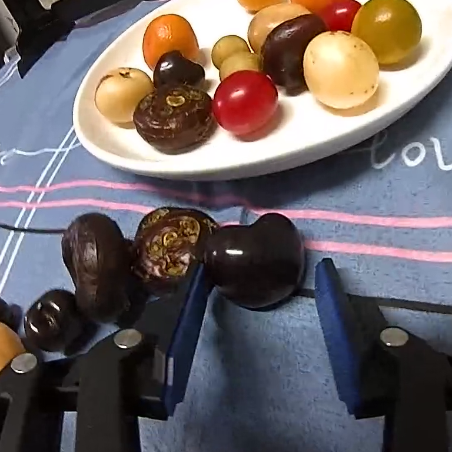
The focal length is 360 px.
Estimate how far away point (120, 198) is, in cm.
19.1
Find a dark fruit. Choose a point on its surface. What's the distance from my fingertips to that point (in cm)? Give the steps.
Where the fingertips would meet: at (265, 277), depth: about 12.9 cm
Dark fruit: at (256, 266), depth: about 11.5 cm
Forward = object depth - fingertip depth = 11.5 - 12.9 = -1.4 cm
Right of the fingertips: about -0.3 cm
Down from the fingertips: about -0.8 cm
Total distance = sqrt(forward^2 + right^2 + down^2) = sqrt((-1.4)^2 + (-0.3)^2 + (-0.8)^2) = 1.6 cm
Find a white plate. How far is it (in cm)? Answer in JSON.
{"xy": [125, 142], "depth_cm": 19.7}
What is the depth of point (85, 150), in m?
0.232
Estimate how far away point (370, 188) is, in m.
0.148
